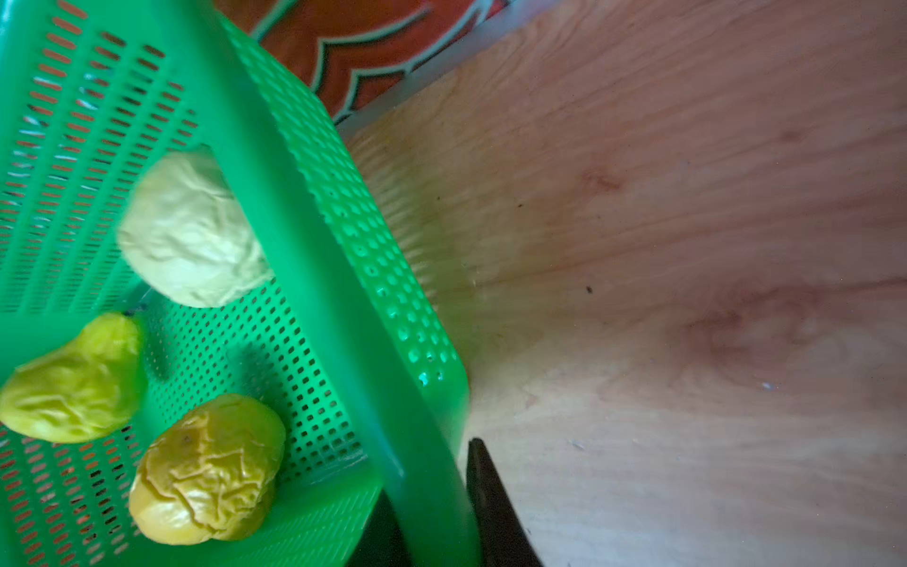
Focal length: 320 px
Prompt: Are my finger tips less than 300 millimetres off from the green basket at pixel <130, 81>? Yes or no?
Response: Yes

